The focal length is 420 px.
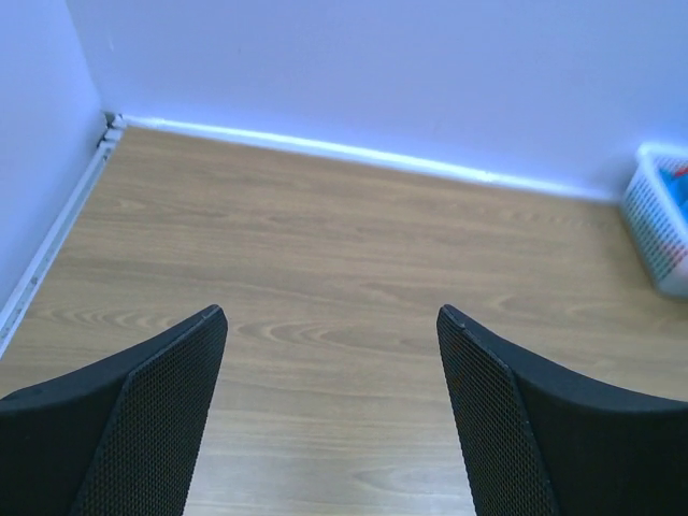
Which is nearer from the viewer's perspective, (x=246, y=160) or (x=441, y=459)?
(x=441, y=459)

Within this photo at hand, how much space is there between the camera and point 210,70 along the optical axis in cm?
59.0

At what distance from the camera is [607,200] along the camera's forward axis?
0.732 meters

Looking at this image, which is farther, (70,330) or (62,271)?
(62,271)

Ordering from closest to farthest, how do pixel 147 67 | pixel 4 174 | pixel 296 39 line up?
pixel 4 174 → pixel 296 39 → pixel 147 67

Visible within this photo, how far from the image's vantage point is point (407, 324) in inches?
20.18

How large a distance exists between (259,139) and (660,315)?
2.128 feet

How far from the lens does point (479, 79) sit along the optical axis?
1.926 feet

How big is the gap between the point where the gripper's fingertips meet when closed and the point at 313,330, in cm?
34.2

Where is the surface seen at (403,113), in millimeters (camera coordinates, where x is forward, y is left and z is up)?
(636, -86, 227)

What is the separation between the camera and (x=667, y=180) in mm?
674

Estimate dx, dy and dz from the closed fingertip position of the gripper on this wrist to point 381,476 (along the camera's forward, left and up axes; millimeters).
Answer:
(258, -40, -189)

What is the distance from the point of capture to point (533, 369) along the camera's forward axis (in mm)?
88

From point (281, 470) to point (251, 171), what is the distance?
1.327 feet

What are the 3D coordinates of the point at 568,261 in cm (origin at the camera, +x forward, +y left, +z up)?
(62.6, -33.1, 0.2)

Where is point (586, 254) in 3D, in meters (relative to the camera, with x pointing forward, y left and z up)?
(0.642, -0.368, 0.014)

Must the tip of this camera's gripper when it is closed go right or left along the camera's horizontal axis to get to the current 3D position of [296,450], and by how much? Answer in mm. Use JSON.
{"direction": "left", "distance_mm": 43}

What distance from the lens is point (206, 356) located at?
5.13 inches

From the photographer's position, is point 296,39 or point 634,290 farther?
point 634,290

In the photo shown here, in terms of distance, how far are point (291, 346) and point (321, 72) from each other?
381 mm

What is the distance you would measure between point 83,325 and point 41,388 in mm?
425

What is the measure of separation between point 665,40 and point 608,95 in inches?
3.32

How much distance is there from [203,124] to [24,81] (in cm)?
23.7

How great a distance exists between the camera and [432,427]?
0.444 metres

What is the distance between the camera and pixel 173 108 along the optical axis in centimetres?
64.3

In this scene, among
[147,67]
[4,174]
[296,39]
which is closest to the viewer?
[4,174]

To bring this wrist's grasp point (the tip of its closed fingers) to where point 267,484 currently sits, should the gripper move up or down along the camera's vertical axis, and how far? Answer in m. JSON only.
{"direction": "down", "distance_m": 0.185}
